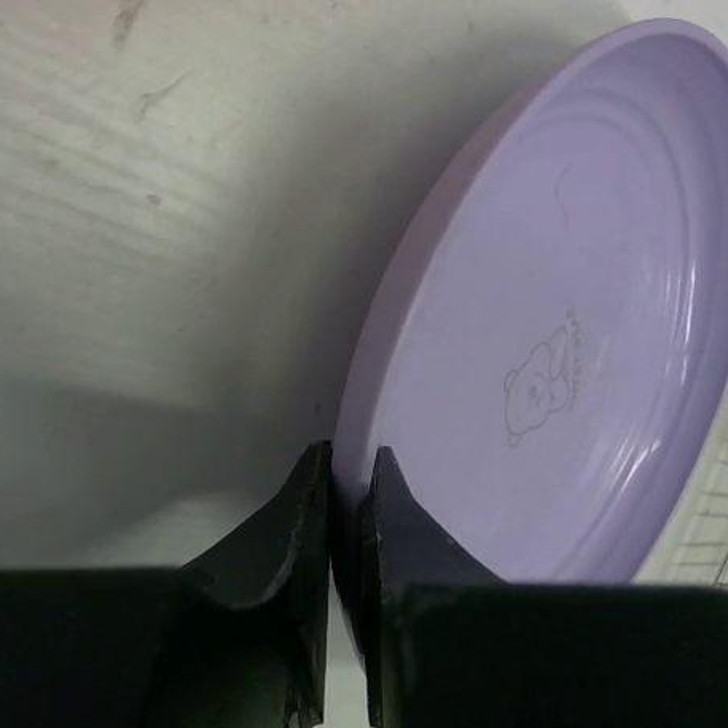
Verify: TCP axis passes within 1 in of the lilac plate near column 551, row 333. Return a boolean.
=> False
